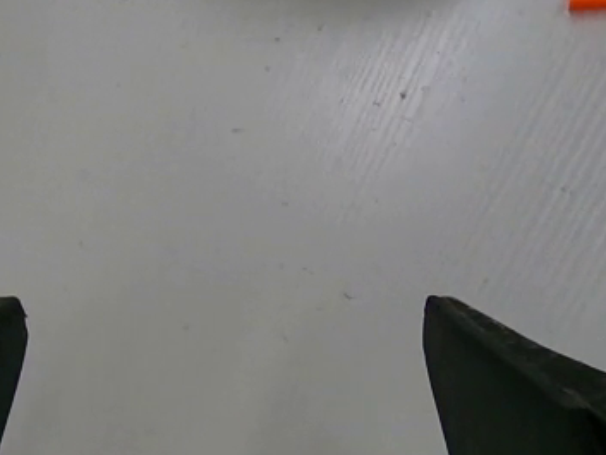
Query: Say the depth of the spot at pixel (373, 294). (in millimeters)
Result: Roughly 273 mm.
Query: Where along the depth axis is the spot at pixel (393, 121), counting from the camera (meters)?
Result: Roughly 0.281 m.
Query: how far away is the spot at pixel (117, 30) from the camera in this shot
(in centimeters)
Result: Roughly 32.7 cm.
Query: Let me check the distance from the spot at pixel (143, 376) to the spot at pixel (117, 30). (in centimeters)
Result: Roughly 16.9 cm.
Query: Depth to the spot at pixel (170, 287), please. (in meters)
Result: Roughly 0.300 m.
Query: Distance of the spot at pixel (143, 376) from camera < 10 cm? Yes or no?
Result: No.
